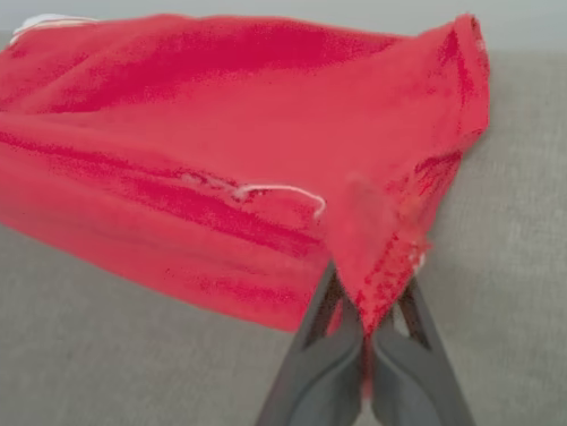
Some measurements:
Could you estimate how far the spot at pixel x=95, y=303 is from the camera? around 11.2 inches
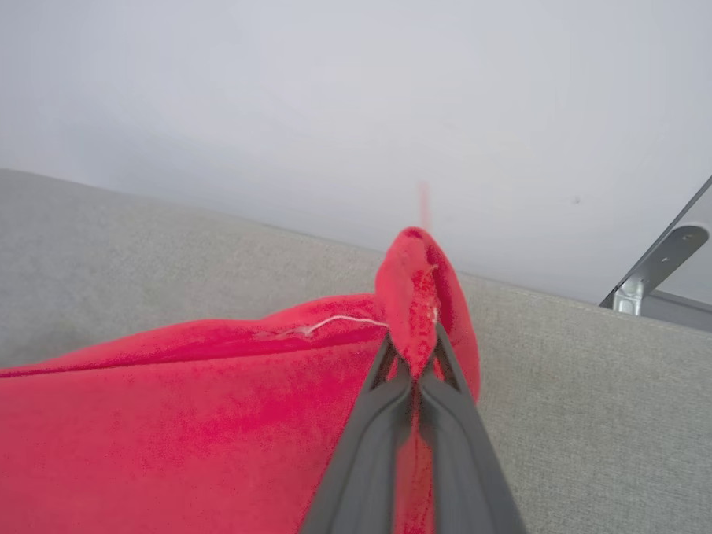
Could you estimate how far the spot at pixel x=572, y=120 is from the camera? around 12.0 inches
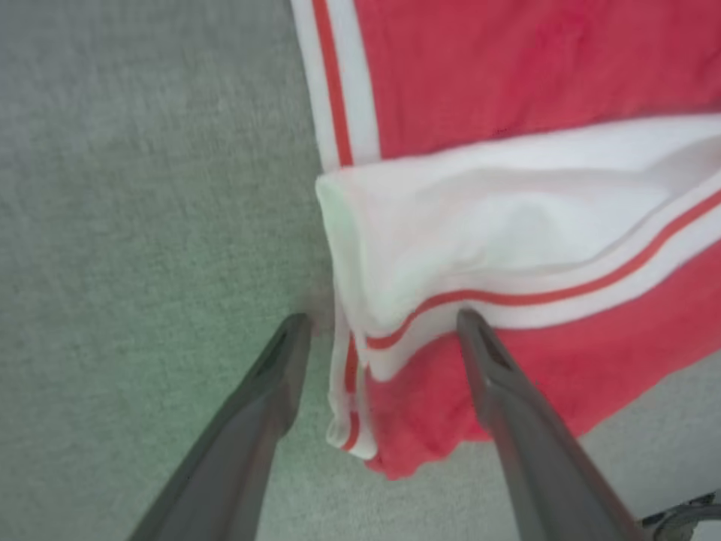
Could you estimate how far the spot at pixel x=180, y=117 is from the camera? around 3.7 inches
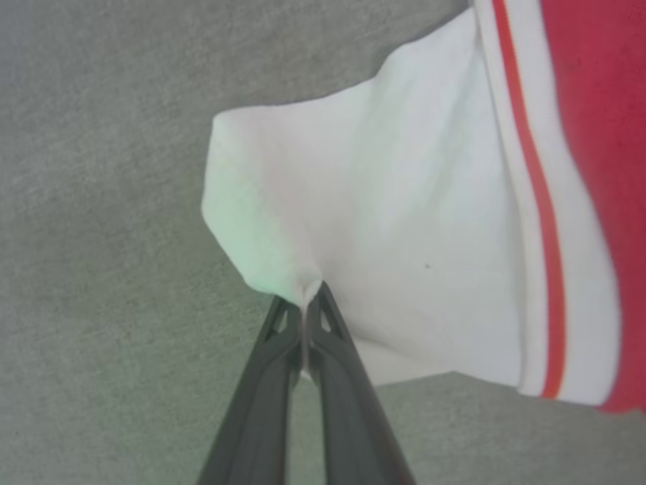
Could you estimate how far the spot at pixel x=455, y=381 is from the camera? around 5.3 inches
